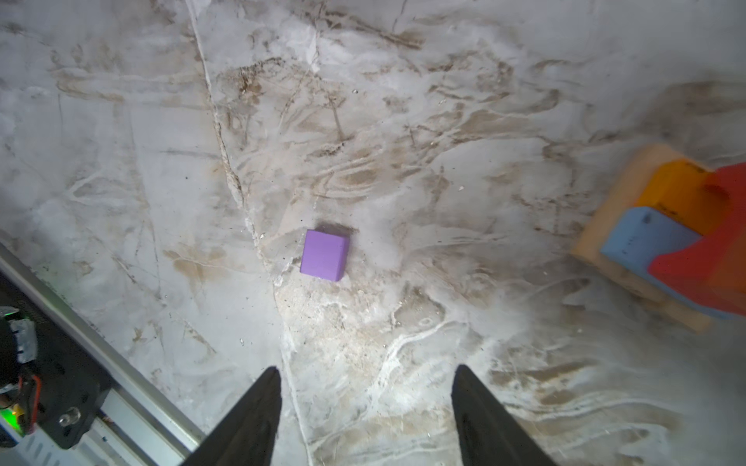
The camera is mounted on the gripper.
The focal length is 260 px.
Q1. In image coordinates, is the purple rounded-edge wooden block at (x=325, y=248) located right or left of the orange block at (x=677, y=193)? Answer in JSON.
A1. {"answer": "left"}

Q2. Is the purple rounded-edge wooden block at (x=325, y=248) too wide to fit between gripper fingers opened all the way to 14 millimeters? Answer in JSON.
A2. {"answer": true}

